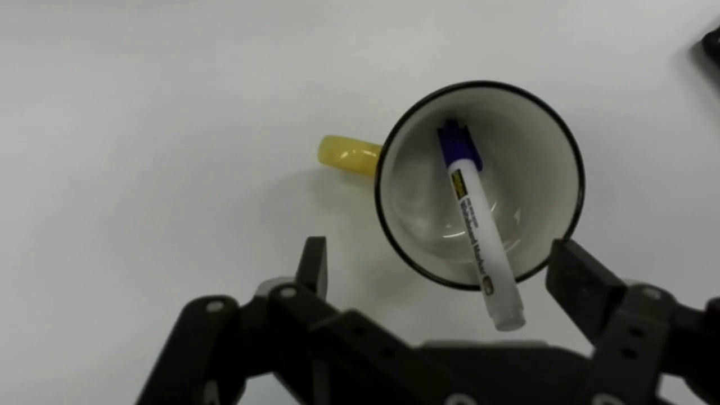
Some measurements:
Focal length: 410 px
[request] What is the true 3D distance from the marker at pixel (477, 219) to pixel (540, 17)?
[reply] 155 mm.
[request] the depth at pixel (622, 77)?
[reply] 267 mm.
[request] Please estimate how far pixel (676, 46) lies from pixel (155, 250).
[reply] 364 mm.
